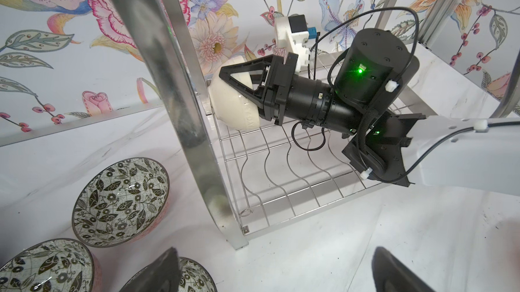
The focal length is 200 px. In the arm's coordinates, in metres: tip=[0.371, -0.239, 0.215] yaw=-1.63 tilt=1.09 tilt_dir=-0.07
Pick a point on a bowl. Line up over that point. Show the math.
Bowl: at (121, 206)
Going straight down, the gripper lands at: (271, 285)
Error right in the image ≈ -0.230 m
Error up in the image ≈ 0.096 m
Image right, in the arm's axes = (cos(yaw), sin(yaw)) = (cos(-1.63), sin(-1.63)) = (-0.059, -0.998)
Image up, in the arm's axes = (-sin(yaw), cos(yaw)) = (0.998, -0.059)
Move = error right * image right + error up * image up = -0.230 * (-0.059, -0.998) + 0.096 * (0.998, -0.059) = (0.109, 0.224) m
New position = tip + move = (0.371, -0.239) + (0.109, 0.224) = (0.480, -0.015) m
Length of the move = sqrt(0.109^2 + 0.224^2) = 0.249 m
Lined up before moving (within 0.02 m)? 0.249 >= 0.02, so no
